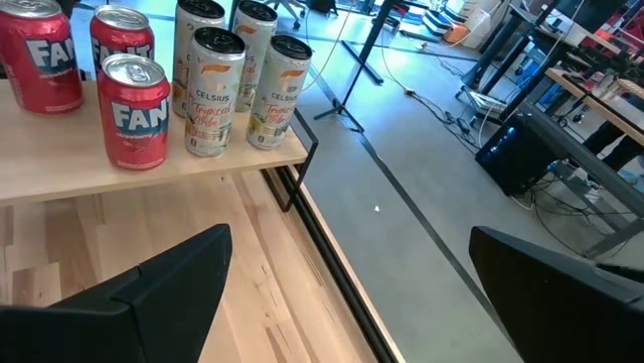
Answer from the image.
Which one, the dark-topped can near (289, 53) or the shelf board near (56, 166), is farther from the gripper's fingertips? the shelf board
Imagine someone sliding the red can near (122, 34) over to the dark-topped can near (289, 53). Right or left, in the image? right
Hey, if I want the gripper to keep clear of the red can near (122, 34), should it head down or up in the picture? down
